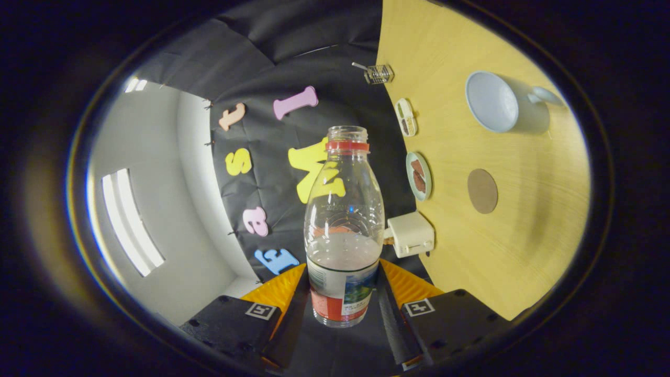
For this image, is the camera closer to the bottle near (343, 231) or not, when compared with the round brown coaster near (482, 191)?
yes

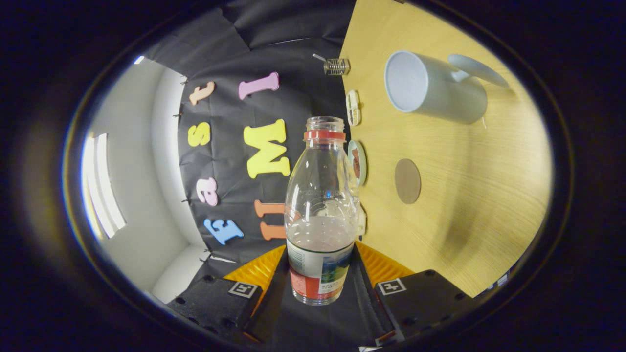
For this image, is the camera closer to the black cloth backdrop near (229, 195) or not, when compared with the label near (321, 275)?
no

